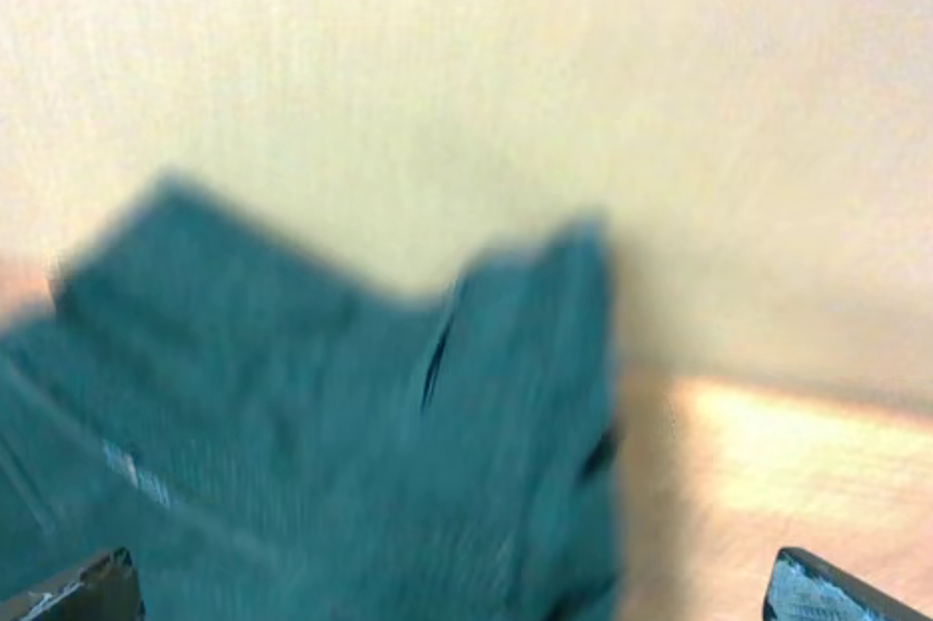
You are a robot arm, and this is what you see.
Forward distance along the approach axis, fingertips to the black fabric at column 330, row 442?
3.8 inches or so.
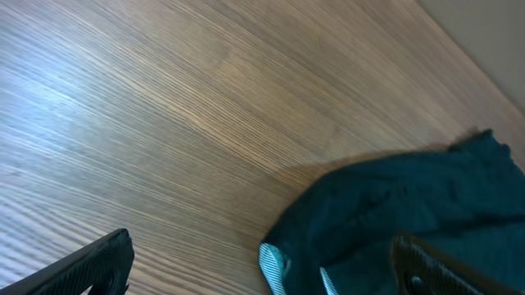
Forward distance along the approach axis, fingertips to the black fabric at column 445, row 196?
9.1 inches or so.
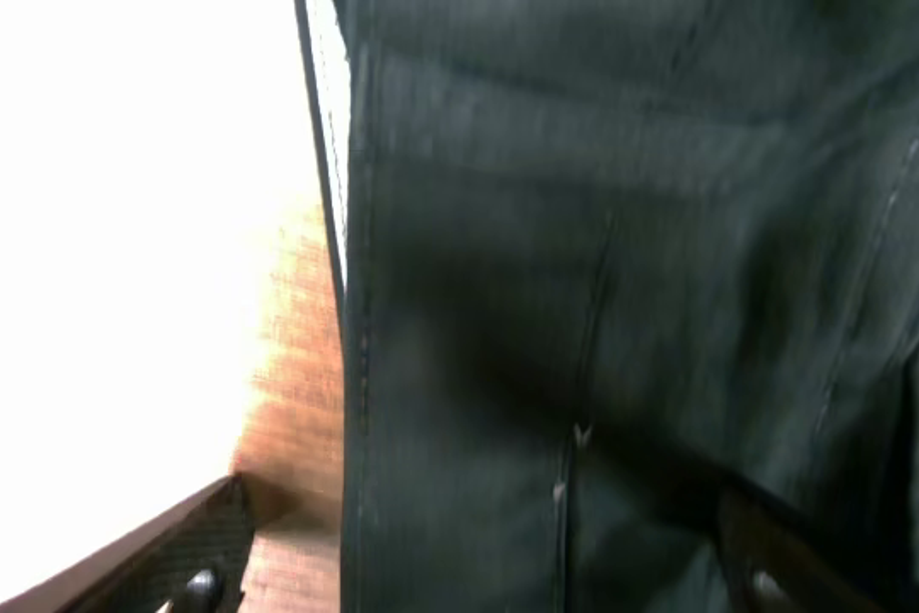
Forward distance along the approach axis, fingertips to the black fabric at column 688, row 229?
0.5 inches or so.
